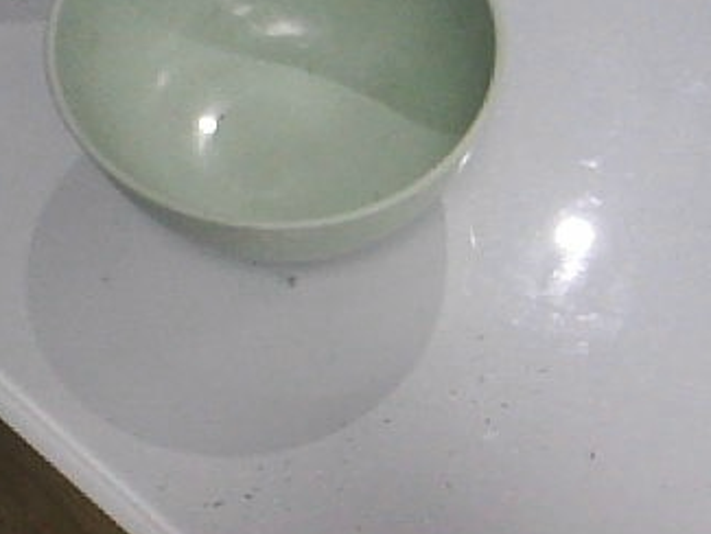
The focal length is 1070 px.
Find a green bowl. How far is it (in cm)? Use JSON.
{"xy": [276, 73], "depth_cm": 37.4}
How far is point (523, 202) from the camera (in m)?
0.376
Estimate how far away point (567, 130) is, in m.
0.390
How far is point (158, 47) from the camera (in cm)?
35.5
